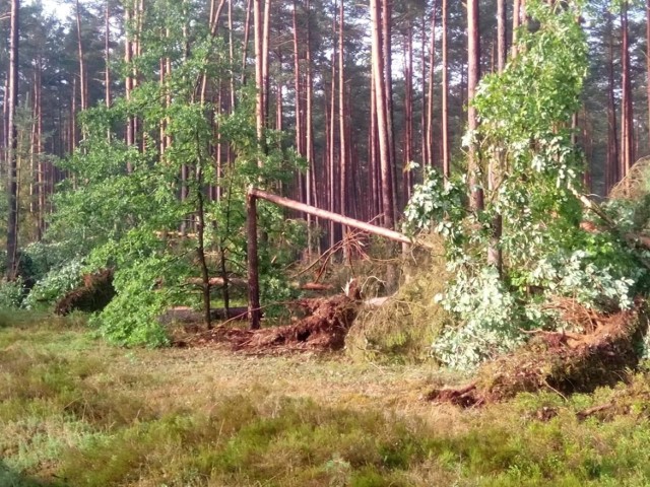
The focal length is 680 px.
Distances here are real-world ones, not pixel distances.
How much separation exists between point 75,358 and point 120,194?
3.42 m

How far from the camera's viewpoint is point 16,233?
20906mm

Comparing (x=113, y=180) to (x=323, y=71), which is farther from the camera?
(x=323, y=71)

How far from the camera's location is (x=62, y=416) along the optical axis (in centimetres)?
731

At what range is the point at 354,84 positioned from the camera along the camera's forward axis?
36219 millimetres

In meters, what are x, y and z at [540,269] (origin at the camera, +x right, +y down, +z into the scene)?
(2.73, 0.33, 8.65)

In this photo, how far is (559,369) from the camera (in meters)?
7.93

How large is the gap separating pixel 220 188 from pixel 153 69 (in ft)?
9.11

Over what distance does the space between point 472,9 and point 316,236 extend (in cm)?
1106

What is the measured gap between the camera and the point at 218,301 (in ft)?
56.4

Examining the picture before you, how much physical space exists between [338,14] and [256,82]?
51.9 ft

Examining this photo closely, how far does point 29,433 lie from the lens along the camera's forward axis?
6844 mm

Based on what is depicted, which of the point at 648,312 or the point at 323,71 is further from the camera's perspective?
the point at 323,71

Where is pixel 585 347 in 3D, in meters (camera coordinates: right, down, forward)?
(3.12, 1.25, 8.19)

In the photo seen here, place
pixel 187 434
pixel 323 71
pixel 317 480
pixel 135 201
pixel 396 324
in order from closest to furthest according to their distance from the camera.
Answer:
pixel 317 480
pixel 187 434
pixel 396 324
pixel 135 201
pixel 323 71

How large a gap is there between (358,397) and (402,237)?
12.1ft

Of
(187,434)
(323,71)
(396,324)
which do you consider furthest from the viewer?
(323,71)

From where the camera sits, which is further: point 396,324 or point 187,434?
point 396,324

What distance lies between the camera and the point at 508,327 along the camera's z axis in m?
8.84

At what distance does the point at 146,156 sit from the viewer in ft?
43.5

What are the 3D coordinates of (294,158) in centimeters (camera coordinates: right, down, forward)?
(-64, -175, 1415)

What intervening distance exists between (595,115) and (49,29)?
3308 cm

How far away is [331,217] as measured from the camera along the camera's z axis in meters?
12.1
